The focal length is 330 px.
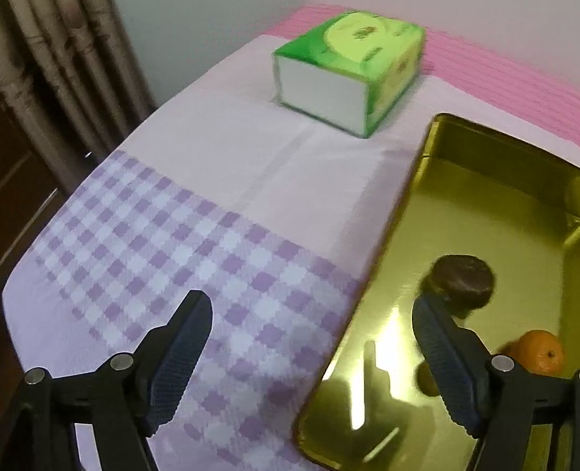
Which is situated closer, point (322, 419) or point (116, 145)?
point (322, 419)

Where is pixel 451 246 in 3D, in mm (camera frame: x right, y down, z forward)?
(111, 9, 209)

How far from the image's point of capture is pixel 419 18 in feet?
1.227

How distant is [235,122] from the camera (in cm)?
29.4

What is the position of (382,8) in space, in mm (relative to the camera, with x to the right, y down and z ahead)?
(136, -340, 393)

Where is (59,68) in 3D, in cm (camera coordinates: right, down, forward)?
(-66.5, -44.8, 66.8)

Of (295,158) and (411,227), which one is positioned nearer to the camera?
(411,227)

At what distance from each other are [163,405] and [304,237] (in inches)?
6.38

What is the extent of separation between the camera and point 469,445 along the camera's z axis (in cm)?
14.3

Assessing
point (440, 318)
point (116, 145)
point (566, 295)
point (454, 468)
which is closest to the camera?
point (440, 318)

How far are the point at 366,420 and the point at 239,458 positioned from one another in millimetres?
75

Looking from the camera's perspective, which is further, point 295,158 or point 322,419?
point 295,158

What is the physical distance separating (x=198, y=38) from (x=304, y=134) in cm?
58.8

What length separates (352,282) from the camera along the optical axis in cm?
20.1

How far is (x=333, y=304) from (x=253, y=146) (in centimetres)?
15.3

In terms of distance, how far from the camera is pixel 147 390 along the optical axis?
68mm

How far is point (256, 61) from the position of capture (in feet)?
1.153

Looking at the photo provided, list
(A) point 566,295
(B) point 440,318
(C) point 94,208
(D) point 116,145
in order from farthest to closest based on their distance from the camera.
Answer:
(D) point 116,145 > (C) point 94,208 > (A) point 566,295 > (B) point 440,318

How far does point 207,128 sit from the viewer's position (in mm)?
294

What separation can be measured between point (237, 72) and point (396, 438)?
37.6 centimetres

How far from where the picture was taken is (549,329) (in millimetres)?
167

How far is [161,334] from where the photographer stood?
0.284ft

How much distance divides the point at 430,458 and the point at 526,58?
480mm
